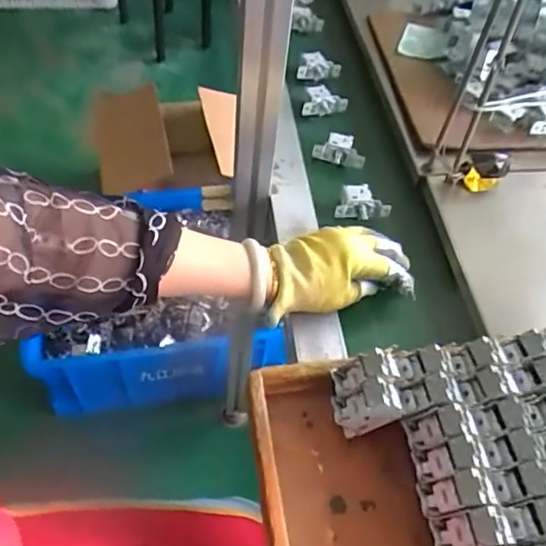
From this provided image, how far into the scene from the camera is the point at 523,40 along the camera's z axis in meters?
0.869

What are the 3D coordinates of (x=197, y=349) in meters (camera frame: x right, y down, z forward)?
(-0.148, 0.150, 1.068)

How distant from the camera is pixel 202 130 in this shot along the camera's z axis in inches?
59.22

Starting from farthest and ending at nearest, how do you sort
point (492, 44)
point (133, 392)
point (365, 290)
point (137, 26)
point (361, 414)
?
point (137, 26), point (133, 392), point (492, 44), point (365, 290), point (361, 414)

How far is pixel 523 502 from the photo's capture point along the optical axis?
1.234ft

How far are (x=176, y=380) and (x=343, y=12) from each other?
2.509 ft

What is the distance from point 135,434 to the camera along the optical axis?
1192 millimetres

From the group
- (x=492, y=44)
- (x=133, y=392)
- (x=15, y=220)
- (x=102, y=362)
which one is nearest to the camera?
(x=15, y=220)

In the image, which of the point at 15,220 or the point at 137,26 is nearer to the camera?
the point at 15,220

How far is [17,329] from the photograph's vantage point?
0.431m

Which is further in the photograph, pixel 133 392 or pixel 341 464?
pixel 133 392

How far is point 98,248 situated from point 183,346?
26.42 inches

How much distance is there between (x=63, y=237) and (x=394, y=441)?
30.4 cm

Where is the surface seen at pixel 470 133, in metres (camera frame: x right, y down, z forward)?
(0.242, -0.171, 0.667)

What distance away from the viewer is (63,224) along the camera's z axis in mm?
416

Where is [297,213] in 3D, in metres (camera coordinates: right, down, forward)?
(0.028, -0.069, 0.624)

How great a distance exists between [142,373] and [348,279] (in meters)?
0.726

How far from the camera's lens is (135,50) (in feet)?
7.043

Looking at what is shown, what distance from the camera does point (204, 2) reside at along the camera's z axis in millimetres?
2109

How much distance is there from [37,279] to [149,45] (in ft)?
6.270

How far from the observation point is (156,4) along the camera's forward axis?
81.68 inches

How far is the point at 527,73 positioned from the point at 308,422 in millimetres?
656

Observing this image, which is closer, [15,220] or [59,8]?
[15,220]
